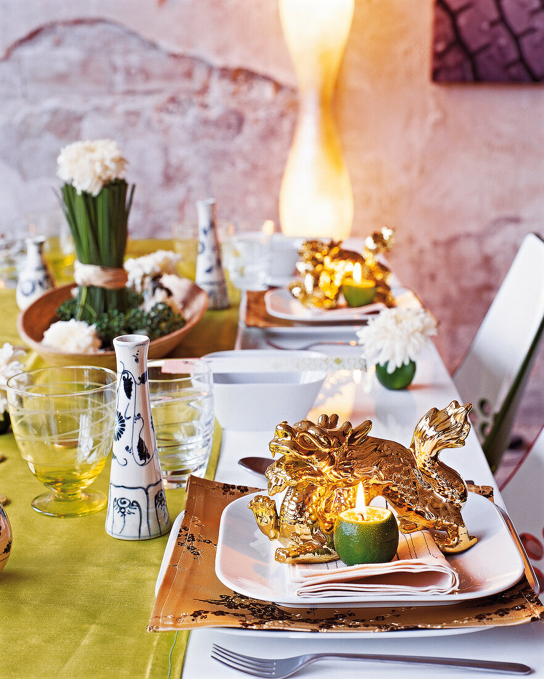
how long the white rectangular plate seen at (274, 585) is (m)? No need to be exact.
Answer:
About 0.25 metres
